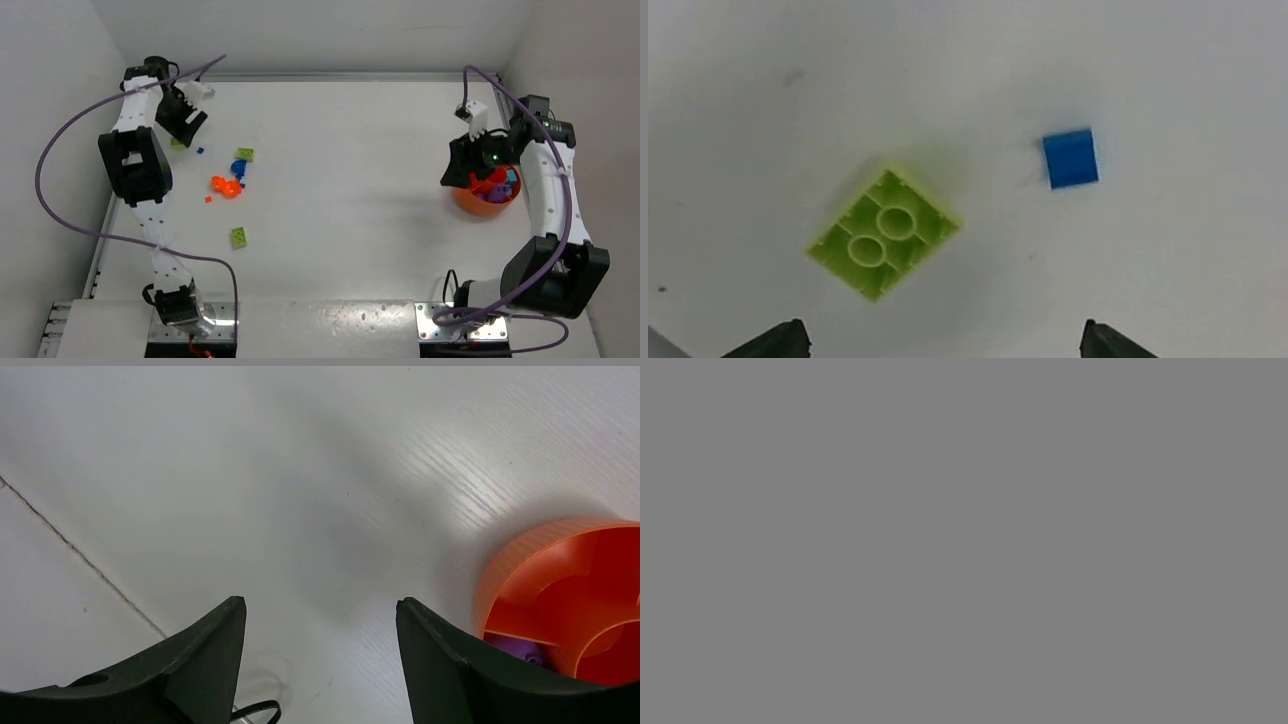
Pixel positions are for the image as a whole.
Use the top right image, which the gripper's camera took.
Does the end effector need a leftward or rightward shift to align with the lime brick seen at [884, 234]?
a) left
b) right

a

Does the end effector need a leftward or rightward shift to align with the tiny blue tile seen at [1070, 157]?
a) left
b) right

b

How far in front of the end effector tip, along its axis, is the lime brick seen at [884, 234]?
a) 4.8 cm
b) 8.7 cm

a

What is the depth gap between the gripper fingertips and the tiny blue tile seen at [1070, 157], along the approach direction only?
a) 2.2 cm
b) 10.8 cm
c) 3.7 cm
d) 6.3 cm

d

